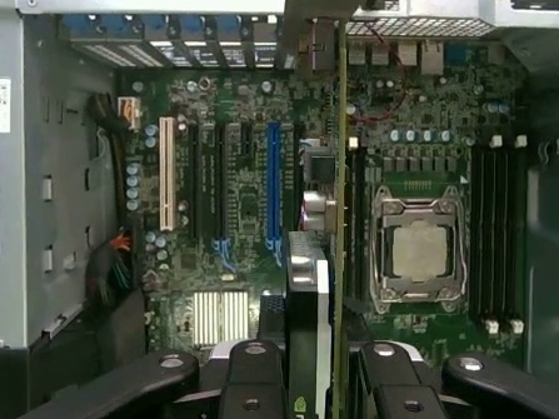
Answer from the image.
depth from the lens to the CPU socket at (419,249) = 39 cm
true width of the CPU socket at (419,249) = 8 cm
